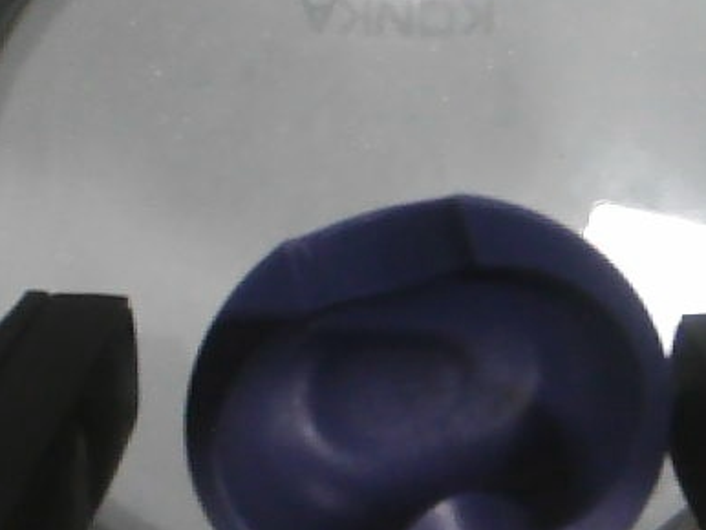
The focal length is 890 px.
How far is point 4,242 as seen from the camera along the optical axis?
0.169m

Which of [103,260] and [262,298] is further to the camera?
[103,260]

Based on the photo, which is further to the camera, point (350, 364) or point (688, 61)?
point (688, 61)

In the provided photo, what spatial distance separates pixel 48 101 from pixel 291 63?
0.142 ft

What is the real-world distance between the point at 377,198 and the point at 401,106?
18 mm

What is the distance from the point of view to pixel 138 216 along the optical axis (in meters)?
0.169

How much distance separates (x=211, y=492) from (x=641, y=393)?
56 mm

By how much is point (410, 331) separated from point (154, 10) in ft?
0.254

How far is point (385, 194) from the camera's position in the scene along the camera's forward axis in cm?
16.8

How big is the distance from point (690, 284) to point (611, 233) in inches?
0.77

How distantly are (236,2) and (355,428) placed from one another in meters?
0.078

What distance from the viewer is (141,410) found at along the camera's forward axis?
181 mm

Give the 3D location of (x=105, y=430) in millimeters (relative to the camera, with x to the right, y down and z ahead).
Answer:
(-25, 17, 98)

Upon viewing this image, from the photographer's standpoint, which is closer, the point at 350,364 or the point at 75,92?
the point at 350,364

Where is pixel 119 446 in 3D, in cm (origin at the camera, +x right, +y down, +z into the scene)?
(-2.5, 2.0, 10.4)

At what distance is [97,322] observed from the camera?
0.099 meters

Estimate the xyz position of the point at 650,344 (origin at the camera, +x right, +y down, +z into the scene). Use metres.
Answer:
(0.038, 0.010, 0.115)

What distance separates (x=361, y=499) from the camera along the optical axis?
0.405 feet

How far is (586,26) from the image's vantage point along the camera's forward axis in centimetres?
15.8

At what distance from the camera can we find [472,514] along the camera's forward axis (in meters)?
0.123

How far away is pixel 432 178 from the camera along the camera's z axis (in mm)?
167
